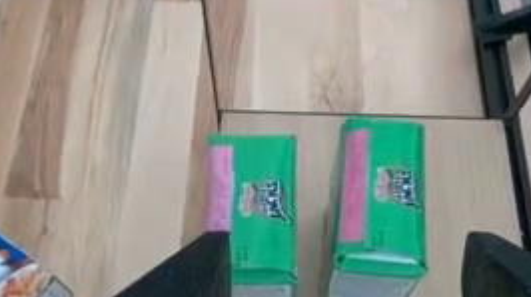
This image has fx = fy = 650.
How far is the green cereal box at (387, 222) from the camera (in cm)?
28.3
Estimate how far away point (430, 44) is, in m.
0.536
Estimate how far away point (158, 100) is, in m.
0.506
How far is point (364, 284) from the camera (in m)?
0.298
